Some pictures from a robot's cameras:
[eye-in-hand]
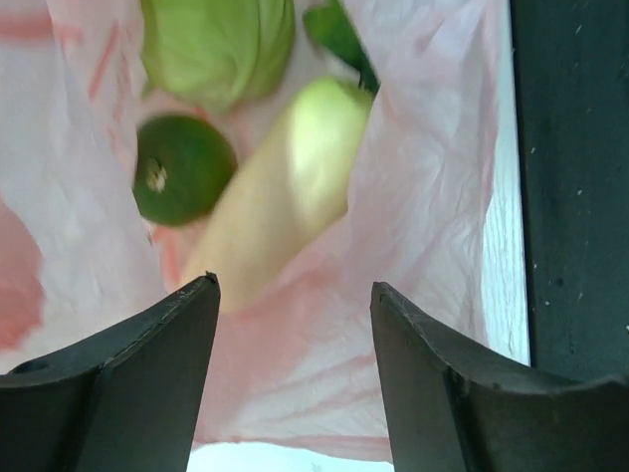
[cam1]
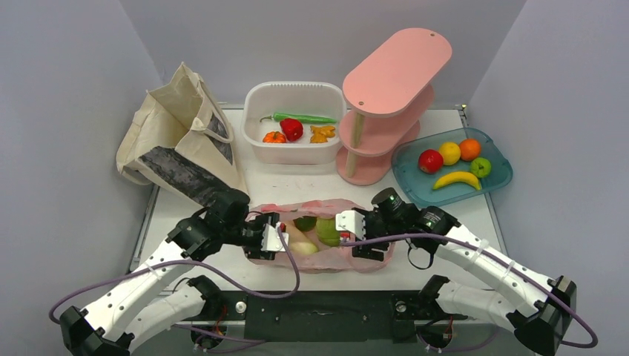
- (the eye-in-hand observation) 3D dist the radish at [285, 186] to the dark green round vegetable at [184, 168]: 0.067 meters.
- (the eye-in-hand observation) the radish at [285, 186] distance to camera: 0.243 meters.
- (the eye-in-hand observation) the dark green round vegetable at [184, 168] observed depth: 0.261 meters.
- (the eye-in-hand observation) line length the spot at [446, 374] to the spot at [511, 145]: 0.222 meters.
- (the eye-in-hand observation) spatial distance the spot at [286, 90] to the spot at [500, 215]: 0.156 meters.
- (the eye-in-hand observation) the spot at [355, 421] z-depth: 0.288 meters.
